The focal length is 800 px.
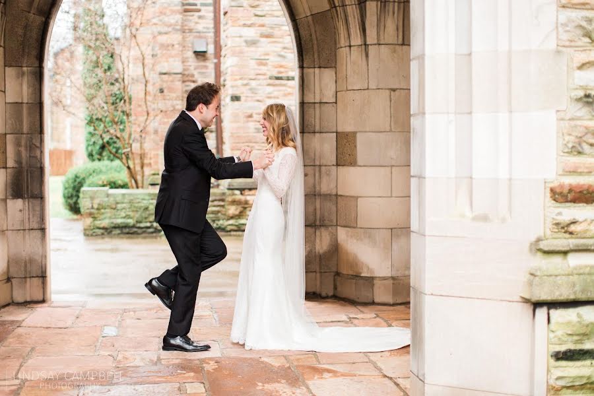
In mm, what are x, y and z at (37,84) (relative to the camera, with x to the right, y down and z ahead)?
(-2288, -997, 7004)

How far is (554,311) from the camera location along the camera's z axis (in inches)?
140

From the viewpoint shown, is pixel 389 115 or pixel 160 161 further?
pixel 160 161

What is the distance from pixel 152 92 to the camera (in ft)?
52.4

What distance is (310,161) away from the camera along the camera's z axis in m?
7.18

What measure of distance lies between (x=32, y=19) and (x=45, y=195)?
5.07 ft

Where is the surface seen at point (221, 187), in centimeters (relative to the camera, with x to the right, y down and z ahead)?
(-140, -20, 1469)

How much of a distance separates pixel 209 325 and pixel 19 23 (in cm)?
316

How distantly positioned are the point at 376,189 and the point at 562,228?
339cm

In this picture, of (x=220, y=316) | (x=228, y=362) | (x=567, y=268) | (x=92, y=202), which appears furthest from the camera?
(x=92, y=202)

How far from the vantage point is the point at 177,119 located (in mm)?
5172

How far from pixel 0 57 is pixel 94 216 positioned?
6.90 m

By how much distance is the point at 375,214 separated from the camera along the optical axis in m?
6.93

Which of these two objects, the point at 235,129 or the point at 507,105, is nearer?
the point at 507,105

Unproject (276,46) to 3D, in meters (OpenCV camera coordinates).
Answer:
(-0.38, -2.75, 14.43)

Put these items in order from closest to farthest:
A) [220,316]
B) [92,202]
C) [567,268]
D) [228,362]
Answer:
[567,268]
[228,362]
[220,316]
[92,202]

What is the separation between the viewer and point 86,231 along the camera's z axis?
13.5 metres

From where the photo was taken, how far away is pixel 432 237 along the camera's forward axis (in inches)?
144

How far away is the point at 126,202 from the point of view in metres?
13.5

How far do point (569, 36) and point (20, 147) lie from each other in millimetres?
4992

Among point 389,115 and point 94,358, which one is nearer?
point 94,358

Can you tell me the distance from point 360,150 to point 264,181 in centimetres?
163

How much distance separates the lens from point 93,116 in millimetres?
17312
